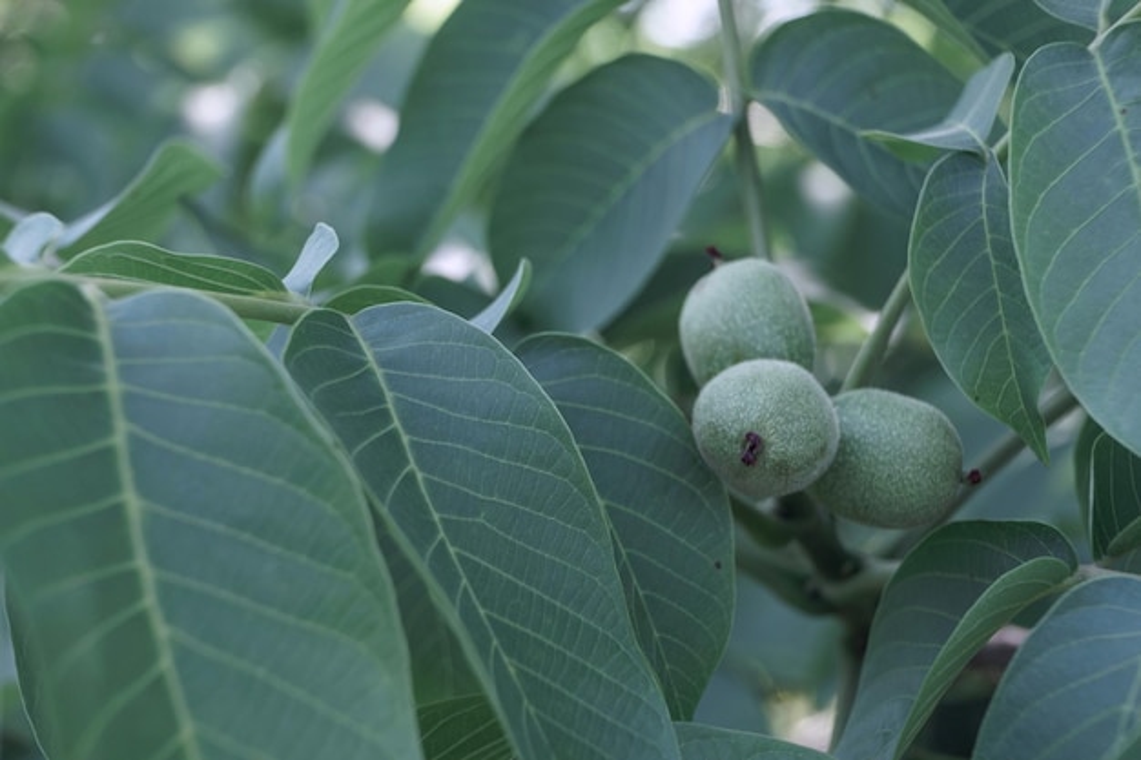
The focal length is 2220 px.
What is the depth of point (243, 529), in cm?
41.4
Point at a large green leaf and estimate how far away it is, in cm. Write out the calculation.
Location: (651, 507)
Opposite edges: (585, 339), (702, 693)
Size in pixels = sqrt((702 - 585)**2 + (693 - 339)**2) = 373 px
Physical size ~ 8.8 cm
Distance from the camera = focal length * physical size / size in pixels = 2220 * 8.8 / 373 = 52.4 cm
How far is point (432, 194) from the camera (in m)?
0.716
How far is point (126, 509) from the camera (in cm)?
41.2
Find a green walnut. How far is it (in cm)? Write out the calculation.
Location: (892, 462)
Opposite edges: (866, 389), (914, 525)
Size in pixels = sqrt((914 - 866)**2 + (525 - 389)**2) = 144 px
Physical size ~ 3.6 cm
Distance from the camera = focal length * physical size / size in pixels = 2220 * 3.6 / 144 = 55.5 cm
